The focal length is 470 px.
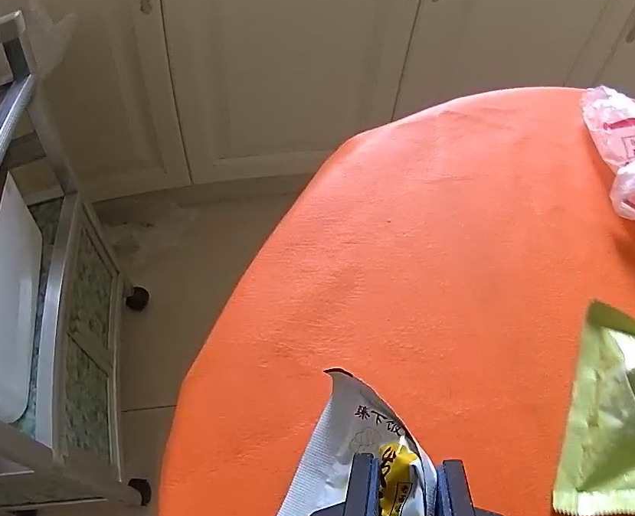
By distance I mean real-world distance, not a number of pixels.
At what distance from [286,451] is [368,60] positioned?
88.6 centimetres

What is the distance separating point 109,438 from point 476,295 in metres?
0.747

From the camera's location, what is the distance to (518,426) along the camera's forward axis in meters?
0.158

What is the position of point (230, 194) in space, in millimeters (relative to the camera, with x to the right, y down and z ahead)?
(-215, -158, 1173)

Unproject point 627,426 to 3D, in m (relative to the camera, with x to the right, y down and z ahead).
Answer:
(0.105, 0.055, 0.134)

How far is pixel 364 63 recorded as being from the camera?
91.0 cm

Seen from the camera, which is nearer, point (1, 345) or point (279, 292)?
point (279, 292)

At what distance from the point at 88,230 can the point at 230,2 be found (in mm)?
450

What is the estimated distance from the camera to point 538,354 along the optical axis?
175mm

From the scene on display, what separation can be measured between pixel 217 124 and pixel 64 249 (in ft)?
1.461

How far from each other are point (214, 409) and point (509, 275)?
13.2 centimetres

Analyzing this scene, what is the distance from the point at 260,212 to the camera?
1.152m

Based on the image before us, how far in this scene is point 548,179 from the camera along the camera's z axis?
23.2cm

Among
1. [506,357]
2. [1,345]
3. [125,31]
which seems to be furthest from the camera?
[125,31]

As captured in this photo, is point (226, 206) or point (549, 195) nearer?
point (549, 195)

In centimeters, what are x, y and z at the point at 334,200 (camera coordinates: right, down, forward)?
(0.7, -2.6, 21.6)

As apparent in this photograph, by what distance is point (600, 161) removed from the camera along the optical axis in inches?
9.62

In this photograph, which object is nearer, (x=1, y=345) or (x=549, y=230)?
(x=549, y=230)

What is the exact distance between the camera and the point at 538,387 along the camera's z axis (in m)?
0.167

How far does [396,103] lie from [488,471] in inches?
37.75

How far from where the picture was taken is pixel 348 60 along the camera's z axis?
0.899 metres

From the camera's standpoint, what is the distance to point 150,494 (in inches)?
31.41

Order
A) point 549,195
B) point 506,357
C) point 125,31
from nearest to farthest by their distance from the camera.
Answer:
1. point 506,357
2. point 549,195
3. point 125,31
